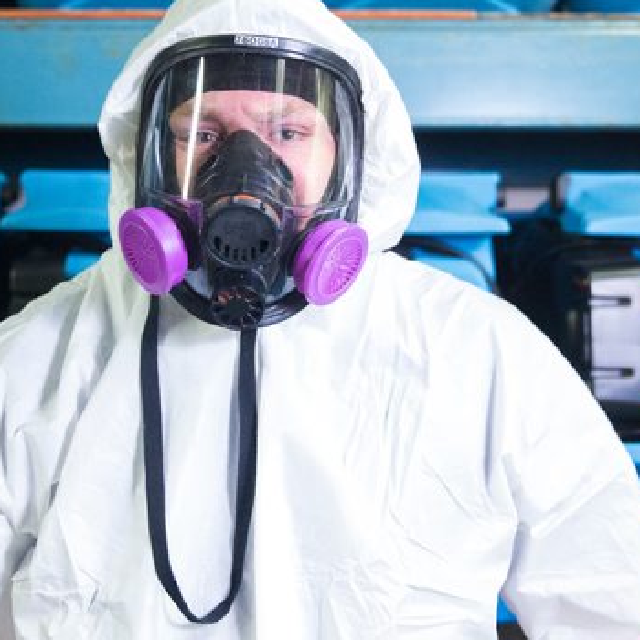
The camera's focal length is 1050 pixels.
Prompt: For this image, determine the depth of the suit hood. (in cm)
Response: ~97.0 cm

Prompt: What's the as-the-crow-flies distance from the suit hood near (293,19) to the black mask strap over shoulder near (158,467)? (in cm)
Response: ~42.1 cm

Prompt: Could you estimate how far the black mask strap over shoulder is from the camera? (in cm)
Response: ~89.8 cm

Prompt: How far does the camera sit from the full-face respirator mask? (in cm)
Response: ~92.1 cm

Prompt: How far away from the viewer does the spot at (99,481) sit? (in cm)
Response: ~90.7 cm

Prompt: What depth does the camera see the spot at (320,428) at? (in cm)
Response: ~92.6 cm

